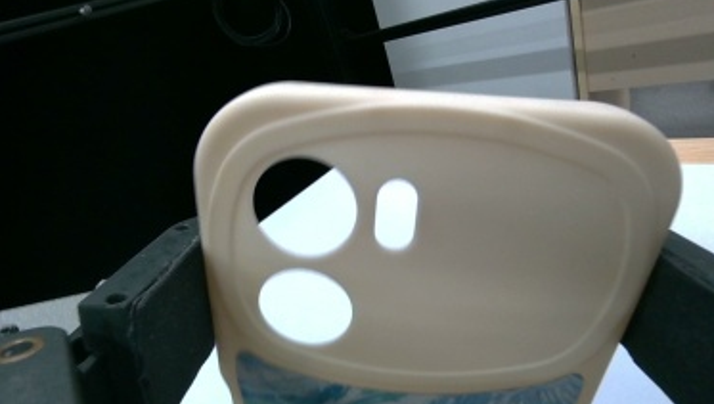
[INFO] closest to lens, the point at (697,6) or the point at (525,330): the point at (525,330)
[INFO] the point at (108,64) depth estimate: 116.1 cm
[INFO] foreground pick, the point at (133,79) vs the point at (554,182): the point at (554,182)
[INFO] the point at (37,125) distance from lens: 106.9 cm
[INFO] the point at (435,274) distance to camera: 7.5 cm
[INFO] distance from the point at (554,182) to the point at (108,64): 136.0 cm
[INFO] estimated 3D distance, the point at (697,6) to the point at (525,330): 144.3 cm
